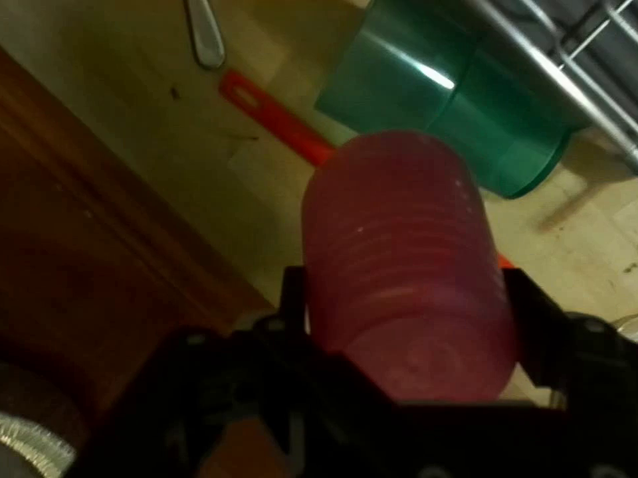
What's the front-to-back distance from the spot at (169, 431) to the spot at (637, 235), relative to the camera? 11.0 inches
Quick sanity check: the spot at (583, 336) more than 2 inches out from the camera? yes
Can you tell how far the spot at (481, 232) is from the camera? 6.0 inches
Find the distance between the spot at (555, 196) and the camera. 14.2 inches
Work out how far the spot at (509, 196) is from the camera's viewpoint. 12.5 inches
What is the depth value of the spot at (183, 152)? 15.3 inches
